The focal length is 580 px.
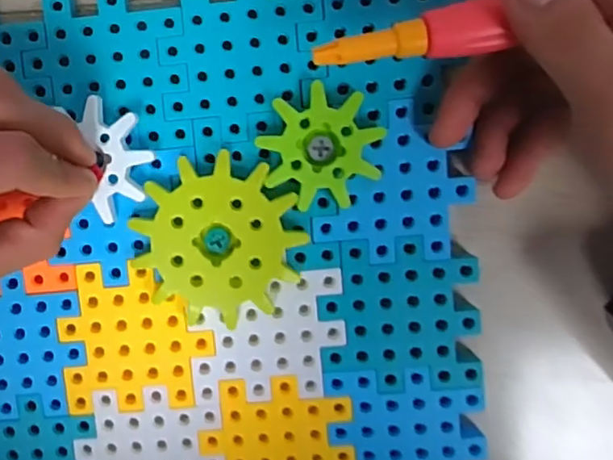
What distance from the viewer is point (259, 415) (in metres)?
0.270

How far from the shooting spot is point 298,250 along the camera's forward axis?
0.262 m

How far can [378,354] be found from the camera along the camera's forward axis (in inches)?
10.69

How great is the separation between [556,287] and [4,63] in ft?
0.888

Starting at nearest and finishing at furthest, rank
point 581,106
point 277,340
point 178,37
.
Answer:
point 581,106 → point 178,37 → point 277,340

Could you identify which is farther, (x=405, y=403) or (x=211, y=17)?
(x=405, y=403)

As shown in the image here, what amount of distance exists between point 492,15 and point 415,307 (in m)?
0.126

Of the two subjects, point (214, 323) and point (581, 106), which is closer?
point (581, 106)

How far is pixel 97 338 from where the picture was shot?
256 mm

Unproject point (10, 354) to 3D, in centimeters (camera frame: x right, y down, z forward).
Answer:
(-13.8, 5.9, 25.3)

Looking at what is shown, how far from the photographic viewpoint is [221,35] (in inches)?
9.57

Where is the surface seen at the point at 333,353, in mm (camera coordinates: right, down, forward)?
(11, 56, 270)

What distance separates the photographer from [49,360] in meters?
0.256

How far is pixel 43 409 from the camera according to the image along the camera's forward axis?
0.848ft

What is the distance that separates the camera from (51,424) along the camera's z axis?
0.260 m

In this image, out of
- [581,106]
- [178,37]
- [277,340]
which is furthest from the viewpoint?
[277,340]

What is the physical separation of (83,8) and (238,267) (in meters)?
0.136

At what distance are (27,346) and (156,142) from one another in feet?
0.371

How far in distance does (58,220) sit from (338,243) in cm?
12.1

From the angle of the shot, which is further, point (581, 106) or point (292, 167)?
point (292, 167)

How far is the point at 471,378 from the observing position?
0.911 feet

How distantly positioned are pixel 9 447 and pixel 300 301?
0.155 metres

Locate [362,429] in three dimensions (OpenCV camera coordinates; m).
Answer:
(0.024, 0.092, 0.277)
